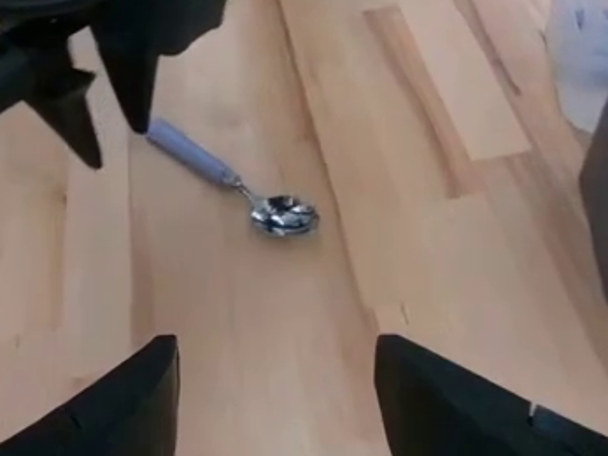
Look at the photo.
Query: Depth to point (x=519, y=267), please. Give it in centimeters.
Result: Around 35.0 centimeters.
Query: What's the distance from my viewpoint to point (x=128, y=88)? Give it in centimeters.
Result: About 32.9 centimeters from the camera.
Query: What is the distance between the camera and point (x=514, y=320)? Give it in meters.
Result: It's 0.331 meters away.
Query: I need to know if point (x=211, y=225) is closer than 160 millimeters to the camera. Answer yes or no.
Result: No.
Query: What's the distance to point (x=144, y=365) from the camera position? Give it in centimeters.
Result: 8.6 centimeters or so.
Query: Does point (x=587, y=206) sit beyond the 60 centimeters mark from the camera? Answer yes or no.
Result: No.
